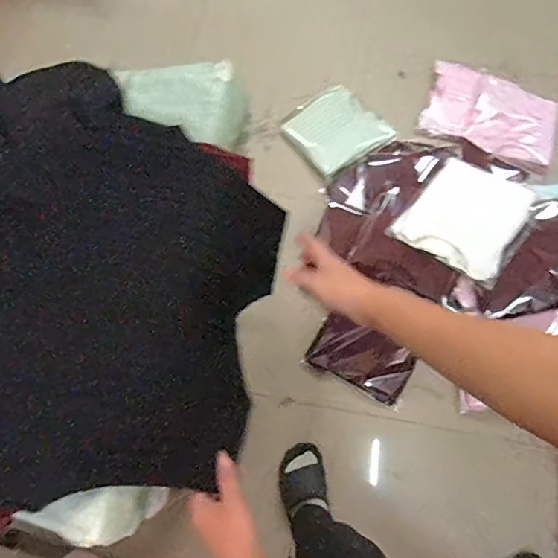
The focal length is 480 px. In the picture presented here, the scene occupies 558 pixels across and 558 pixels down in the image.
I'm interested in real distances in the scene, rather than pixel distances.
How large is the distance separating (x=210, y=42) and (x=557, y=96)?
1.75 meters

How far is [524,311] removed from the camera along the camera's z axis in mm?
1189

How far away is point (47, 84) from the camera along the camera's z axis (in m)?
0.70

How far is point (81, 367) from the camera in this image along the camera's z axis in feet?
1.78

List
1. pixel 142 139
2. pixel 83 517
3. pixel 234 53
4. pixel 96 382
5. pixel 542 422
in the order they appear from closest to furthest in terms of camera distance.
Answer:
1. pixel 542 422
2. pixel 83 517
3. pixel 96 382
4. pixel 142 139
5. pixel 234 53

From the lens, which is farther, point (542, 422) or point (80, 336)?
point (80, 336)

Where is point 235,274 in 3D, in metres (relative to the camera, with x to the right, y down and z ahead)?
(-0.056, -0.006, 0.622)

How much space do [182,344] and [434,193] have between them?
911mm

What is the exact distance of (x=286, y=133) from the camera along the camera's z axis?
57.68 inches

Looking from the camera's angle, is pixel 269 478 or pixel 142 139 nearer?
pixel 142 139

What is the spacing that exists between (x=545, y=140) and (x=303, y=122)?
0.75 metres

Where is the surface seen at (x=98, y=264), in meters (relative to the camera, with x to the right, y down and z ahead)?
(-0.217, -0.017, 0.579)

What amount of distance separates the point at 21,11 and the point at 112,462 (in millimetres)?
1814

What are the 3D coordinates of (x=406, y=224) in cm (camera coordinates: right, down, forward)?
(32.7, -14.0, 123.7)

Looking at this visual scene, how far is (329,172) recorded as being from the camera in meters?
1.46

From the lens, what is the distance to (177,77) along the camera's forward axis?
648 mm

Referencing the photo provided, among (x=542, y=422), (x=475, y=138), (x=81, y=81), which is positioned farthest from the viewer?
(x=475, y=138)

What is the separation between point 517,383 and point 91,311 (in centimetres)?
45.0

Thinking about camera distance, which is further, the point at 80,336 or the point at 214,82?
the point at 214,82

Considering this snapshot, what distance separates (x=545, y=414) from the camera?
37.8 cm

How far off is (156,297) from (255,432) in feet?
2.56

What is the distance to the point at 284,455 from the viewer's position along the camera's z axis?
125.3 centimetres

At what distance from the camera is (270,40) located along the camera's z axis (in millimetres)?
2007
